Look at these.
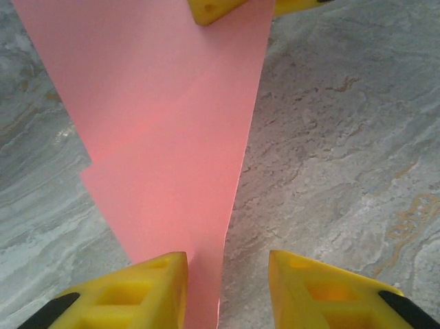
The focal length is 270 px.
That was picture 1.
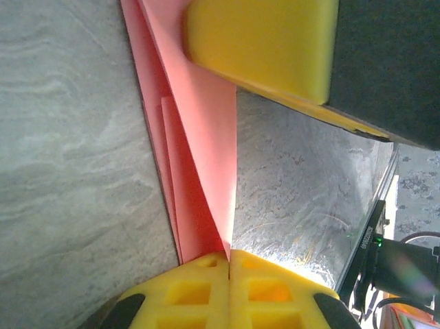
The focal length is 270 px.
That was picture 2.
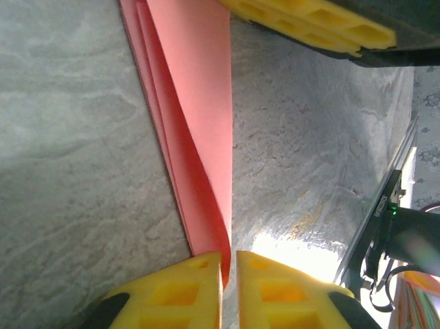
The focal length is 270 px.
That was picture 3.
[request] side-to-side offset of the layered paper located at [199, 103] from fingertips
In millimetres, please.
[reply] left 9
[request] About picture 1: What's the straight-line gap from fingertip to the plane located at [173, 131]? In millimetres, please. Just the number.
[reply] 61
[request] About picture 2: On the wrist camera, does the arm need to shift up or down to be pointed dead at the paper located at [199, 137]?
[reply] up
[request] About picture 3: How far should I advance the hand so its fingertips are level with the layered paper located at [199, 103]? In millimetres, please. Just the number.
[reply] 15
